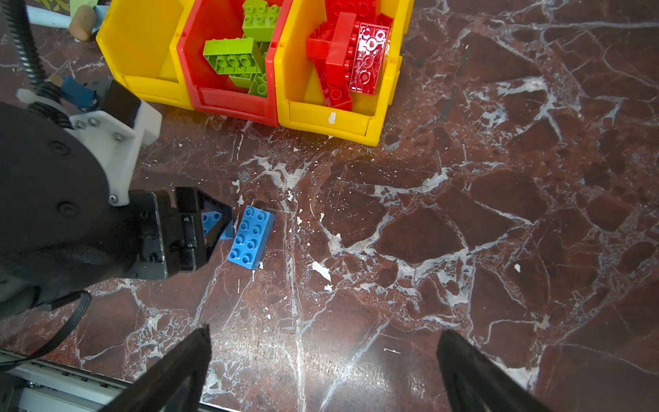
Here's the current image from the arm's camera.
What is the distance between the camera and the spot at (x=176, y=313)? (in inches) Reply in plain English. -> The range from the camera to the spot at (x=176, y=313) is 11.3 inches.
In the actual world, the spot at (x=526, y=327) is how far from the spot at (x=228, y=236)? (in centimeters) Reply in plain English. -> The estimated distance from the spot at (x=228, y=236) to the spot at (x=526, y=327) is 32.8 centimeters.
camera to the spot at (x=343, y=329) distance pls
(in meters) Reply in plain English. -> The camera is separated from the spot at (x=343, y=329) by 0.252 meters.
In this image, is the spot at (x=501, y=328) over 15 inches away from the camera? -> No
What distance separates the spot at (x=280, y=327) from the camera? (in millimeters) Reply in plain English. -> The spot at (x=280, y=327) has a depth from the camera of 262 millimeters.
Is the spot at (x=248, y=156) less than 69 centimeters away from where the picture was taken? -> Yes
